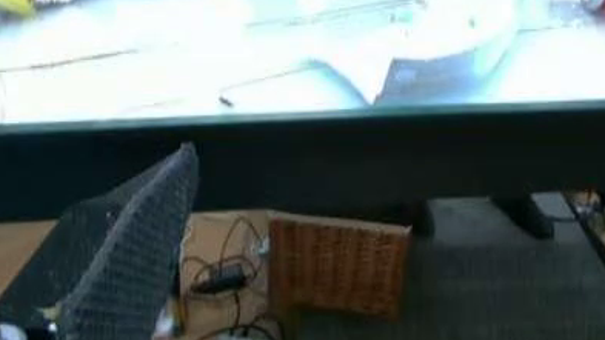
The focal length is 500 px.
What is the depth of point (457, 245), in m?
1.331
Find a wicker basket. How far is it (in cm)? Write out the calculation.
Pixel: (330, 263)
Endpoints: (270, 258), (402, 272)
Apparent span = √((402 − 270)² + (272 − 258)²) = 133 px
True span ≈ 28.9 cm
Depth = focal length × true span ÷ apparent span = 500 × 28.9 ÷ 133 = 108.6 cm
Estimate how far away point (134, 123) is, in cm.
22.7
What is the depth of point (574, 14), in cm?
34.5
